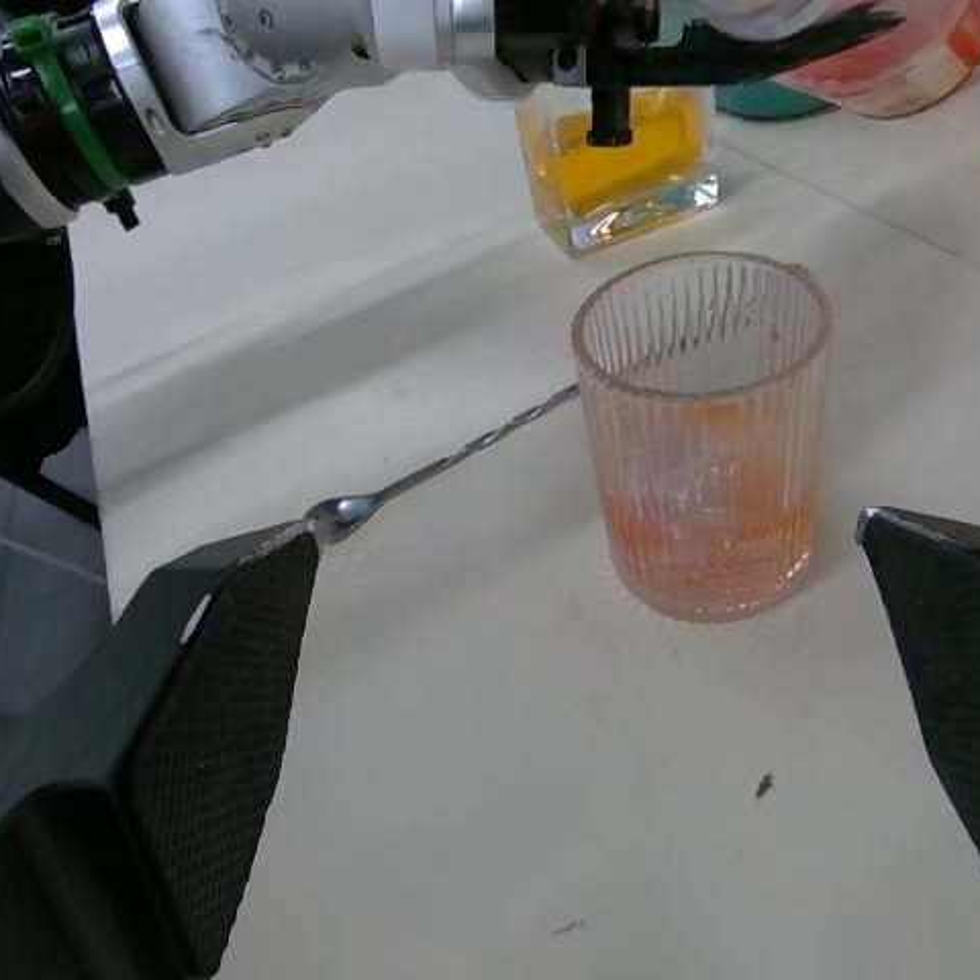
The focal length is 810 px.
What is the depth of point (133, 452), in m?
0.38
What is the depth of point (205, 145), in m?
0.29
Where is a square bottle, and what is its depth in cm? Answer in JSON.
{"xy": [621, 172], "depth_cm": 40.7}
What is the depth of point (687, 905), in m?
0.20
